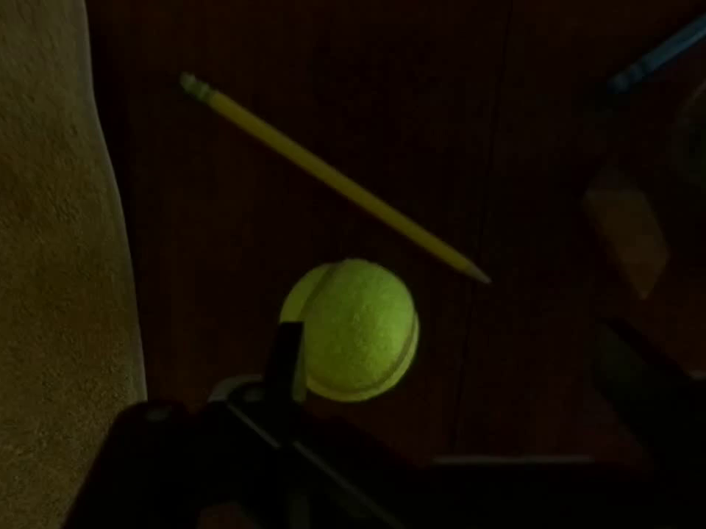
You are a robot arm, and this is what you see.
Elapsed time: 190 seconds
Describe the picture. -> In dim light, a yellow pencil and a tennis ball lie on dark reddish-brown wood, with tan fabric on the left and dark gripper parts at the bottom.
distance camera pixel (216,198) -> Looking through the camera, pixel (216,198) is about 26.4 cm away.
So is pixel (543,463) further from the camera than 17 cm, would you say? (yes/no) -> No
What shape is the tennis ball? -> Round, like a sphere
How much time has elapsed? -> 190 seconds have elapsed.
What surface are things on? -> A dark wooden surface
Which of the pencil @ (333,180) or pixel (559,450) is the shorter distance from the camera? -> Looking at the pencil @ (333,180) and pixel (559,450), the camera sits closer to the pencil @ (333,180).
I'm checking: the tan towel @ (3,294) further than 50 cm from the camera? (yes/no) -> No
